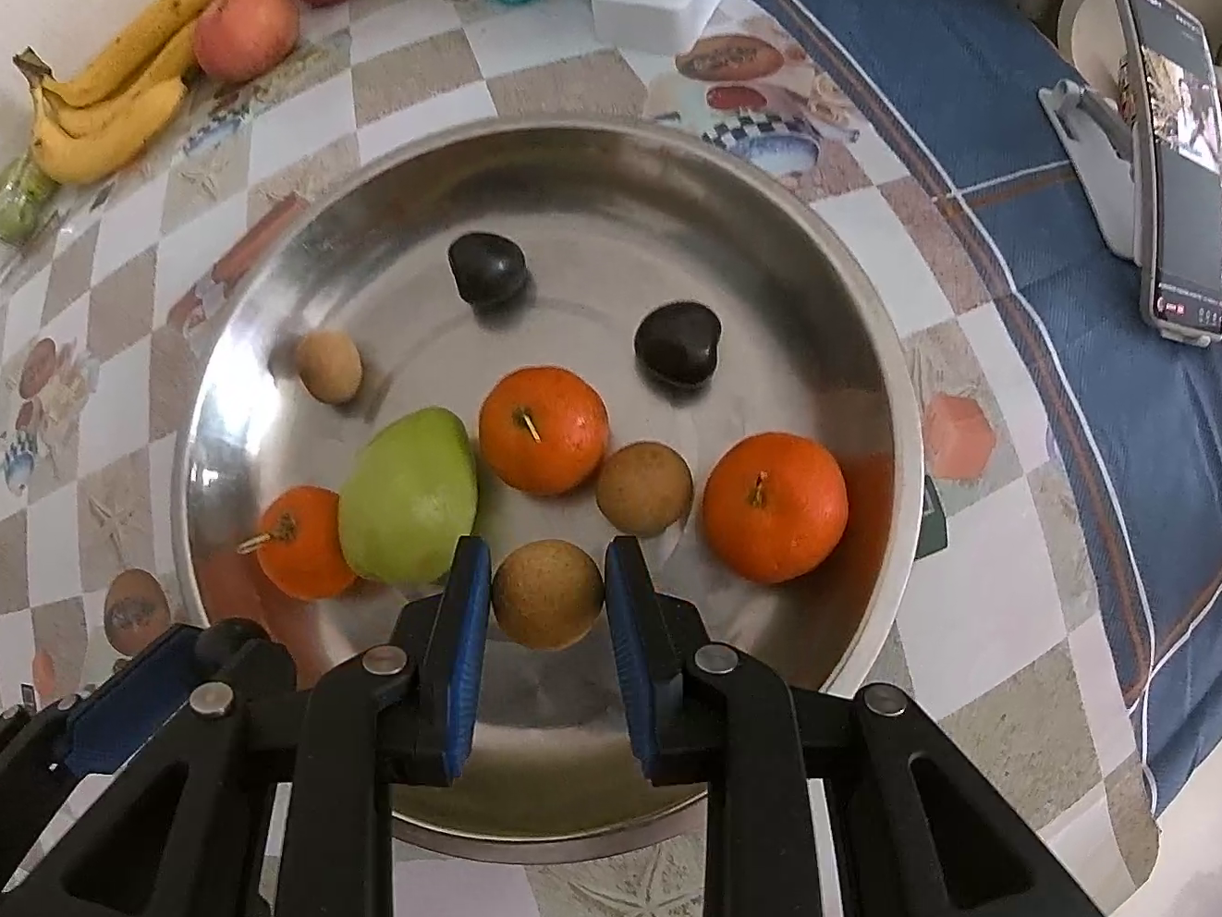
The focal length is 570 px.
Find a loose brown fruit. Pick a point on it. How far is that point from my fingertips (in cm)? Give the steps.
Where the fingertips would meet: pixel (545, 564), depth: about 12.9 cm
Loose brown fruit: pixel (643, 487), depth: about 14.9 cm
Ahead = object depth - fingertip depth = 14.9 - 12.9 = 2.0 cm
Right of the fingertips: about 2.6 cm
Down from the fingertips: about -1.5 cm
Total distance = sqrt(ahead^2 + right^2 + down^2) = sqrt(2.0^2 + 2.6^2 + (-1.5)^2) = 3.6 cm
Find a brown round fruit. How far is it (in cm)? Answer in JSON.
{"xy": [546, 593], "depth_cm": 11.7}
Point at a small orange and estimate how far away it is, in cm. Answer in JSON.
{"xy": [304, 541], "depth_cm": 15.6}
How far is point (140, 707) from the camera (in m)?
0.105
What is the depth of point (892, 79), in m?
0.200
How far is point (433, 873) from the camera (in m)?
0.141
